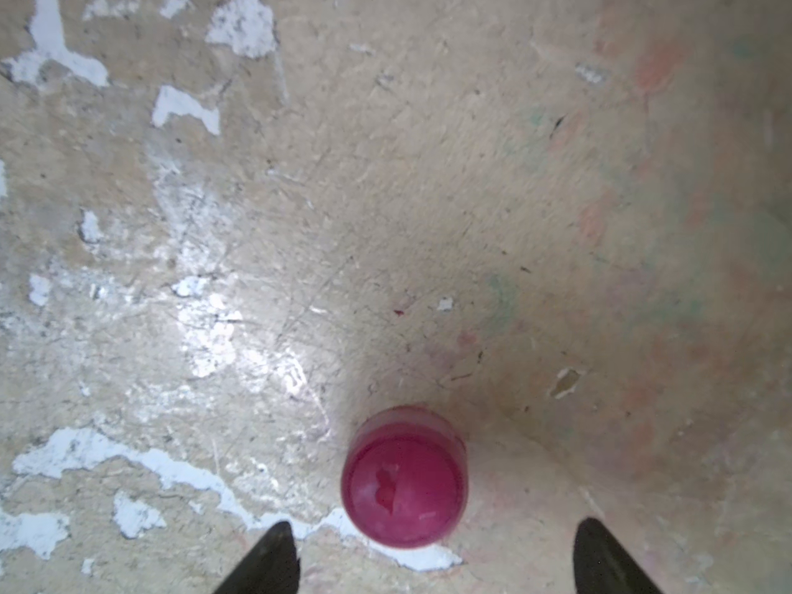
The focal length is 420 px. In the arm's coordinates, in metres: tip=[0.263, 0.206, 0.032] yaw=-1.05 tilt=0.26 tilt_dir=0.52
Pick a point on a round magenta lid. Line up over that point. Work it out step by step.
Round magenta lid: at (403, 479)
Spot straight below the gripper: (435, 511)
Offset right in the picture ≈ -0.008 m
Offset up in the picture ≈ 0.008 m
Picture right, in the arm's axes = (cos(yaw), sin(yaw)) = (cos(-1.05), sin(-1.05)) = (0.498, -0.867)
Picture up, in the arm's axes = (-sin(yaw), cos(yaw)) = (0.867, 0.498)
Move = offset right * picture right + offset up * picture up = -0.008 * (0.498, -0.867) + 0.008 * (0.867, 0.498) = (0.003, 0.011) m
Goal = tip + move = (0.263, 0.206) + (0.003, 0.011) = (0.266, 0.217) m
Distance to move = sqrt(0.003^2 + 0.011^2) = 0.011 m
Already lined up (within 0.02 m)? 0.011 < 0.02, so yes
